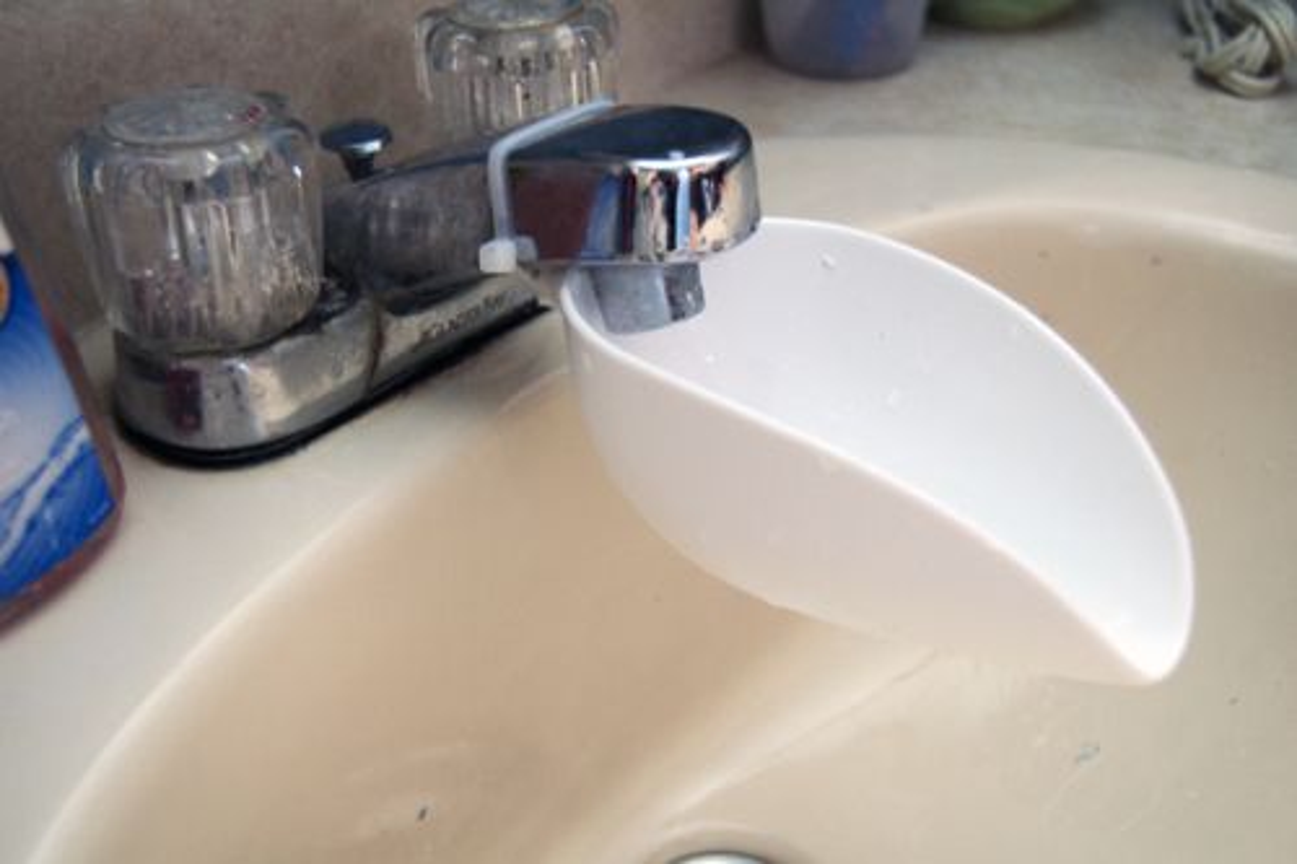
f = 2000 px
Prompt: How long is the chrome faucet physically?
Response: It's about 16.9 cm long.

Prompt: What's the depth of the faucet spout in this frame?
Response: It's roughly 46.7 cm from the lens.

